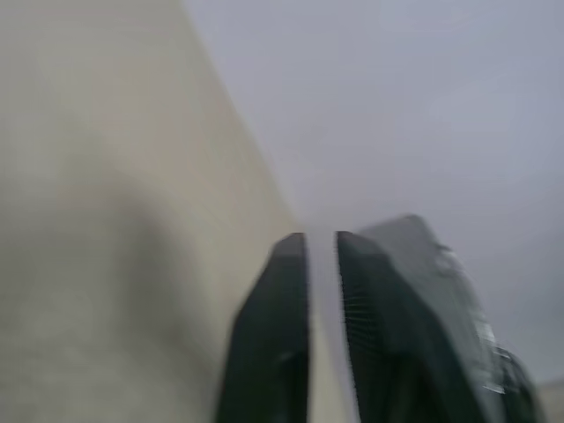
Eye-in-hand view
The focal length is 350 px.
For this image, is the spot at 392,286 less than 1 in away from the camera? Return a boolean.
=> False
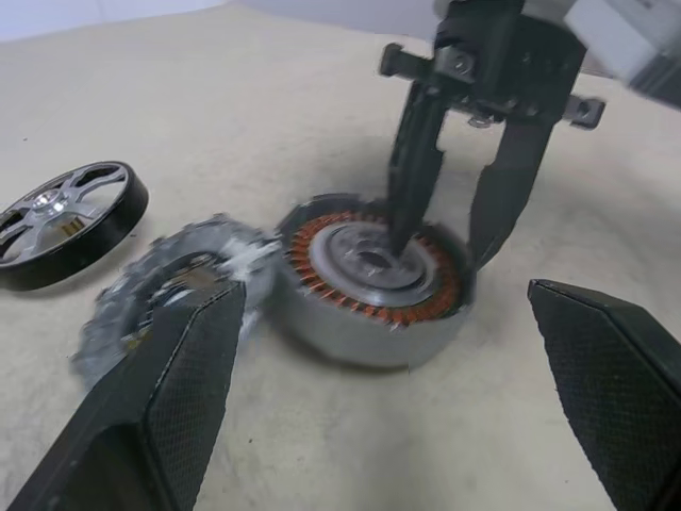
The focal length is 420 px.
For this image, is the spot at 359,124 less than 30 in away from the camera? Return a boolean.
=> True
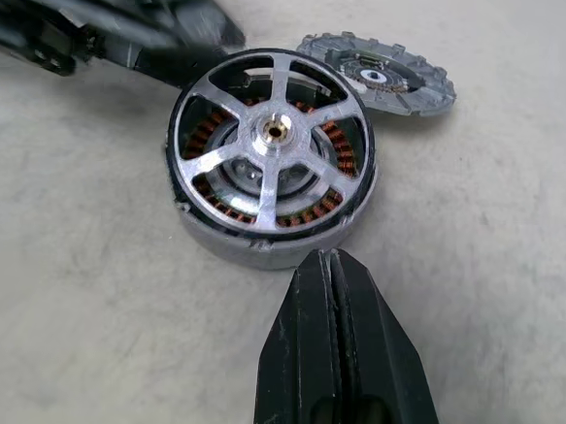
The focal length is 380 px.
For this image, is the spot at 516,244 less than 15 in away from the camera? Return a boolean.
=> True
